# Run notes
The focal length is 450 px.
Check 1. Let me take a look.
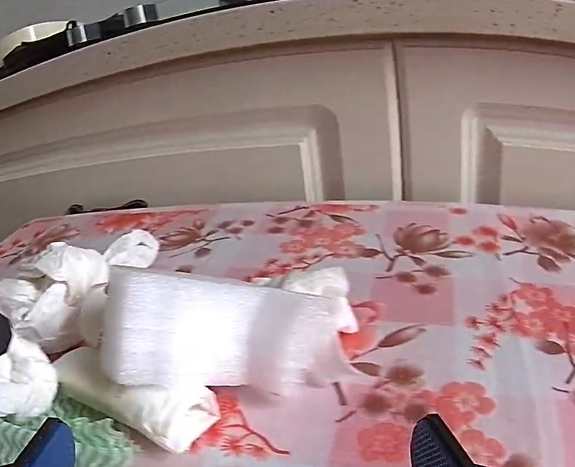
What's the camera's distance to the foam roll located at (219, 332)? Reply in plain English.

It's roughly 21.0 centimetres from the lens.

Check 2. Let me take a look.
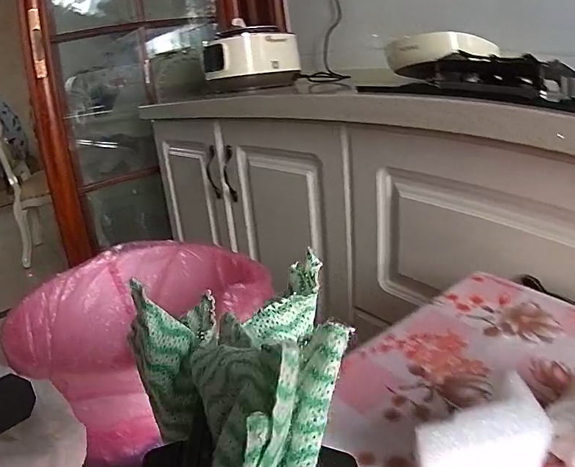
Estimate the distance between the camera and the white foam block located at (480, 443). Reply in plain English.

It's about 21.8 centimetres away.

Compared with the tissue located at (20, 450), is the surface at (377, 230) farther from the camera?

Yes

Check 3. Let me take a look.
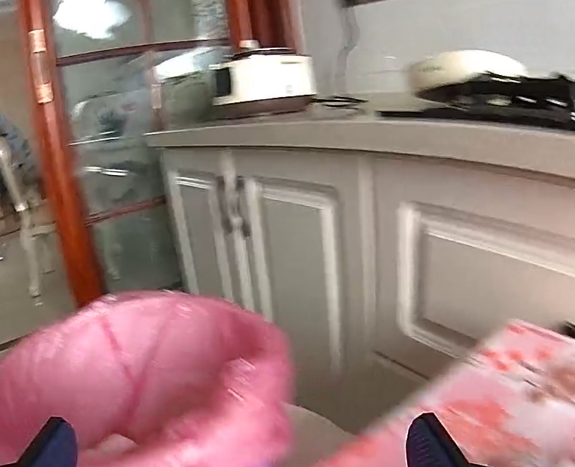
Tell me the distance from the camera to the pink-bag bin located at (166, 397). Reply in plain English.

It's roughly 41.7 centimetres from the lens.

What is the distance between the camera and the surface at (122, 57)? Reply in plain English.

The camera is 127.6 centimetres from the surface at (122, 57).

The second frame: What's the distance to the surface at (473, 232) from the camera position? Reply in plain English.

Around 56.0 centimetres.

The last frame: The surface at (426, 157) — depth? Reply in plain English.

I'd estimate 53.8 centimetres.

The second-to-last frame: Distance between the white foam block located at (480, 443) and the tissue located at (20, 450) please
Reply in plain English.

Around 22.9 centimetres.

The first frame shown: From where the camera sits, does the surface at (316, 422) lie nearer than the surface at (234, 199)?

Yes

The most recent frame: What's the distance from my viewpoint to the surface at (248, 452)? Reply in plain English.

The camera is 24.5 centimetres from the surface at (248, 452).

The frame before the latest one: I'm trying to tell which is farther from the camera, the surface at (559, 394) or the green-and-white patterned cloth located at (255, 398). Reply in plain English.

The surface at (559, 394) is farther.

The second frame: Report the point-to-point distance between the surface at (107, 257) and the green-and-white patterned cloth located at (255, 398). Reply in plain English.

~42.1 centimetres

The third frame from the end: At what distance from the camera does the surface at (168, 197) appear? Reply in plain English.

The depth is 53.0 centimetres.

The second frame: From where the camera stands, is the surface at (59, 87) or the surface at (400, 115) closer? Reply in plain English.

The nearer one is the surface at (400, 115).

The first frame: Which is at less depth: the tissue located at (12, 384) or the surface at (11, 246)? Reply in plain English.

The tissue located at (12, 384) is in front.

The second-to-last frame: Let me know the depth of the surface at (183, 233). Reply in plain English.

The depth is 130.8 centimetres.

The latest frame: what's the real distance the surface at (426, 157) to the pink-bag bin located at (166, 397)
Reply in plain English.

I'd say 40.7 centimetres.

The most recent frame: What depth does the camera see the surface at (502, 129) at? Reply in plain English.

The surface at (502, 129) sits about 42.2 centimetres away.

